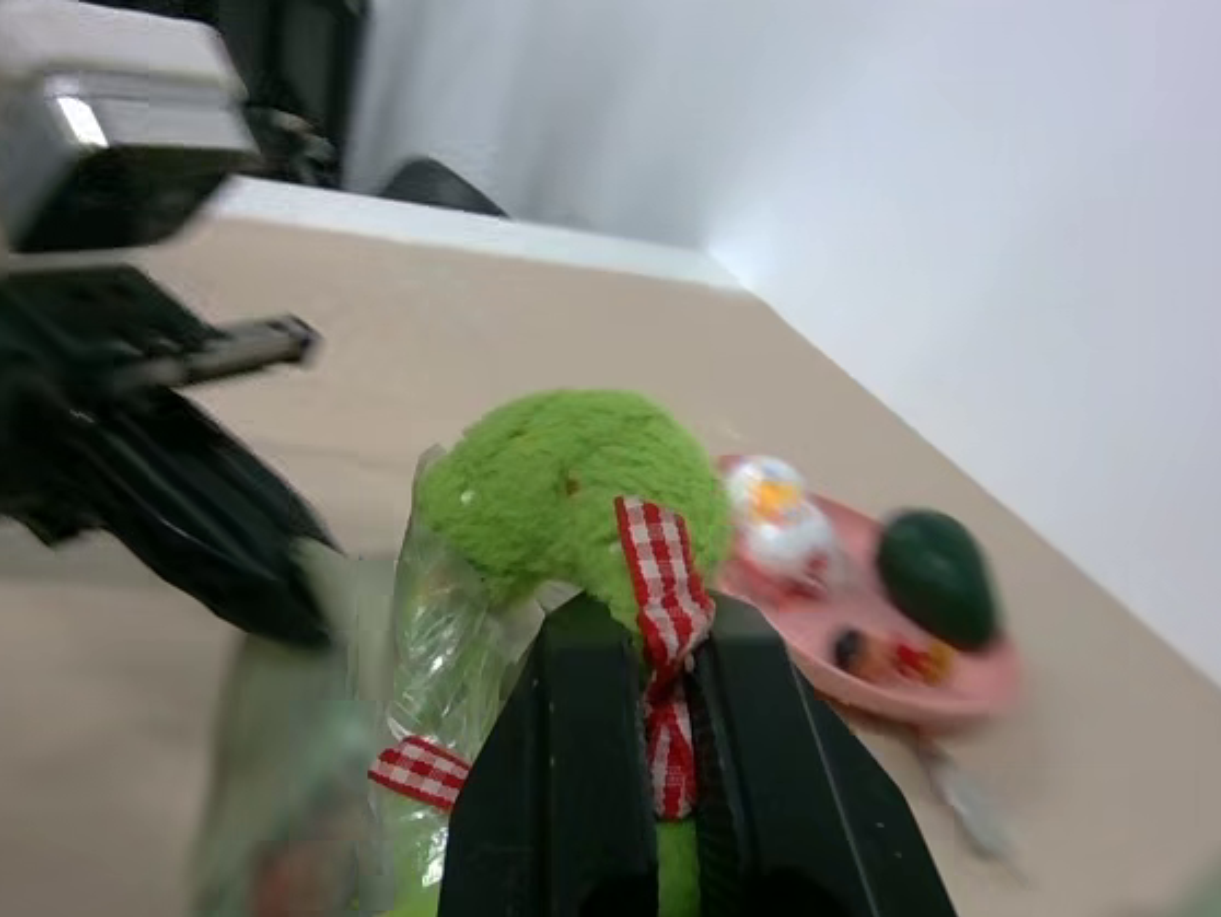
- Compared with the green plush keychain, is the avocado toy further right or left in the photo? Format: JSON
- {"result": "right"}
- If someone dragged the avocado toy to the green plush keychain, would that drag bring the object closer to the camera or farther from it? Format: JSON
- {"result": "closer"}
- Is the avocado toy too wide for a parallel gripper with a 2.9 centimeters stroke? Format: JSON
- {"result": true}
